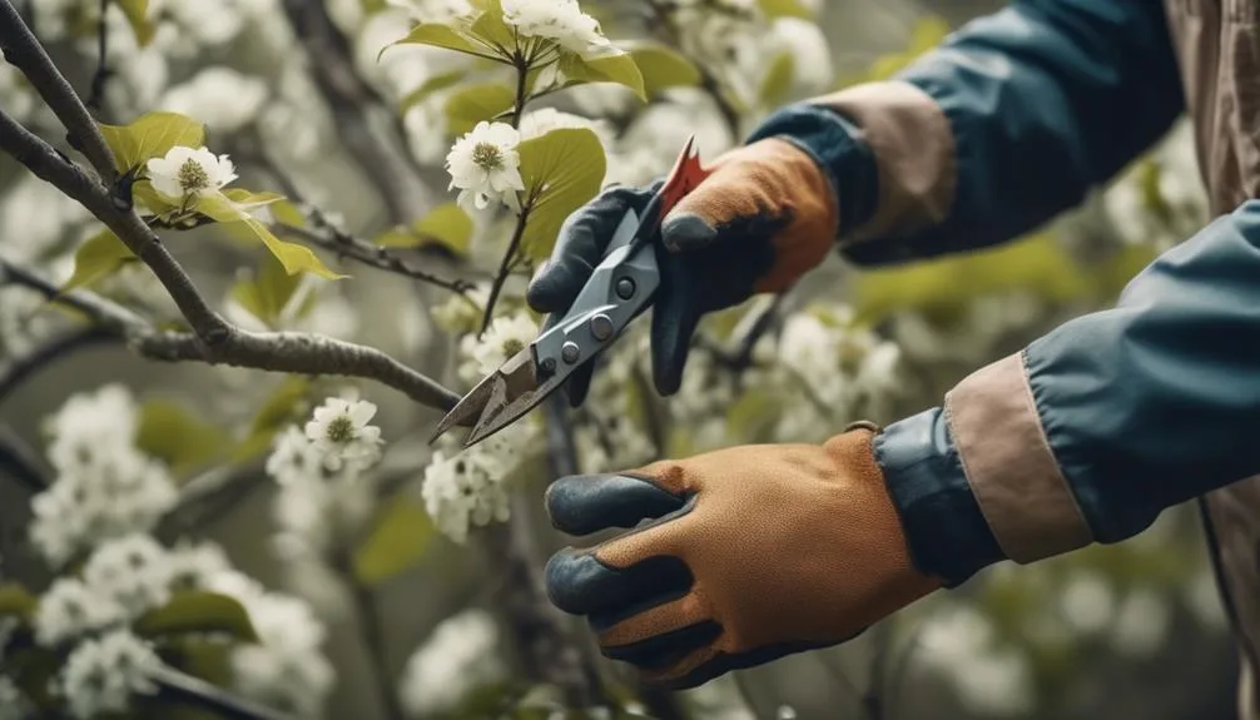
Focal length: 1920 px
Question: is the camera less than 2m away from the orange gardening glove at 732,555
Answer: yes

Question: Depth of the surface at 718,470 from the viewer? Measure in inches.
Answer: about 34.1in

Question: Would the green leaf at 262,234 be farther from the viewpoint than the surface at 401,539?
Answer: no

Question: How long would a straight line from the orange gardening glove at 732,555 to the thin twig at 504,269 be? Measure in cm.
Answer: about 18.2cm

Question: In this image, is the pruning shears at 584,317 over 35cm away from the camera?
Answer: yes

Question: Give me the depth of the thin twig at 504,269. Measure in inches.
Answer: about 35.8in

